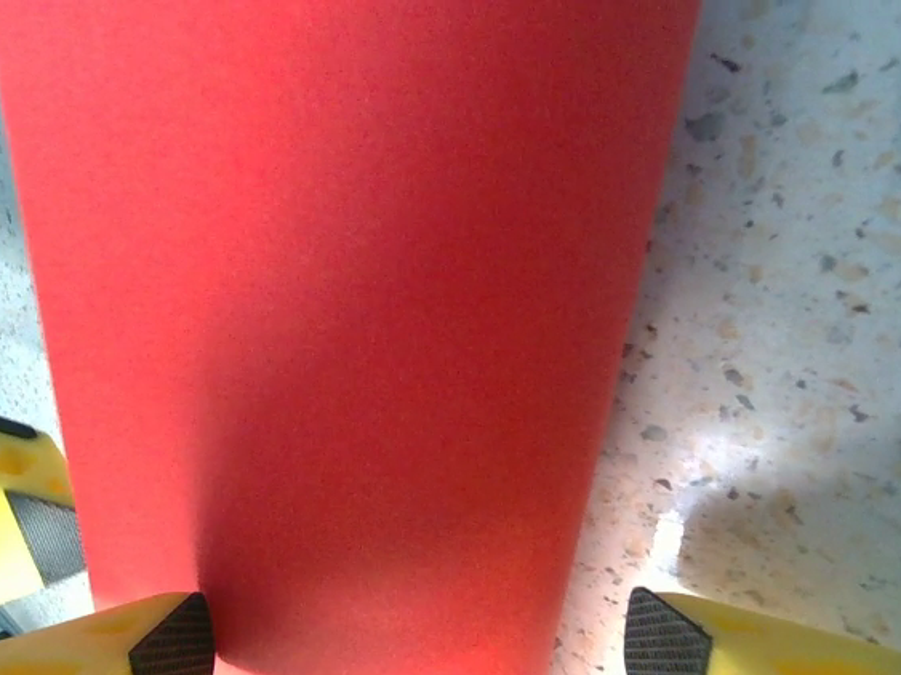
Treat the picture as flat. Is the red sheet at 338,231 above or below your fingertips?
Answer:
above
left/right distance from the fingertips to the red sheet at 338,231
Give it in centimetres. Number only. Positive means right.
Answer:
-0.9
